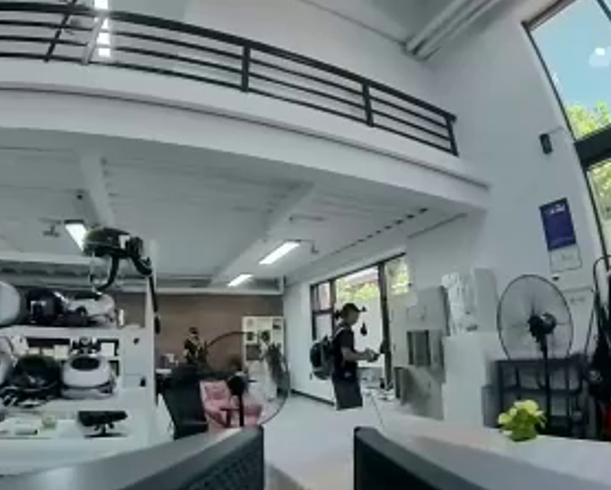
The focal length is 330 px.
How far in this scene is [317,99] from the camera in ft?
10.087

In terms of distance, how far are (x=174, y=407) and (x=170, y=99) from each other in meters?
2.461

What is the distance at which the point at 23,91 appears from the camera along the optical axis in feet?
5.583

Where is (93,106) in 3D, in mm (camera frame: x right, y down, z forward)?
(-1396, -931, 1901)

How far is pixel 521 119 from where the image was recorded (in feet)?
10.228

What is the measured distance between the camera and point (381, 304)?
5.395 metres

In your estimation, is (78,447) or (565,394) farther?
(565,394)

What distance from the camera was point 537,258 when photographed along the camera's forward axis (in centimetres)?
286.6

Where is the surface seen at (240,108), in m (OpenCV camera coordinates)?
(-0.464, -0.982, 2.276)

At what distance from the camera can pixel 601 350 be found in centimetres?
208.4

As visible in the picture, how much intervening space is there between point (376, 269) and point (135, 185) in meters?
4.003

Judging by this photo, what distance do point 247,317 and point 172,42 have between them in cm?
545.2

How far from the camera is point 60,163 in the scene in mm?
2566

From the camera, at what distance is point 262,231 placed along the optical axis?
439.7 cm

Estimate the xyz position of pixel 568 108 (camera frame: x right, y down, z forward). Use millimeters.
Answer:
(2743, -1478, 2811)

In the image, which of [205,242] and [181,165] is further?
[205,242]

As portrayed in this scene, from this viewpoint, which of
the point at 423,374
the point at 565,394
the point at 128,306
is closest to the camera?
the point at 565,394

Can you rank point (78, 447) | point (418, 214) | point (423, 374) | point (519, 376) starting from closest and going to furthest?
point (78, 447), point (519, 376), point (423, 374), point (418, 214)

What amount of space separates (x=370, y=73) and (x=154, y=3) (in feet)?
8.141

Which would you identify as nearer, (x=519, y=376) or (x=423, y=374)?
(x=519, y=376)

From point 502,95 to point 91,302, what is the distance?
175.26 inches

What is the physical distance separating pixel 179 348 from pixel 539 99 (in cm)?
714.0

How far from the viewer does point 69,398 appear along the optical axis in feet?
5.248
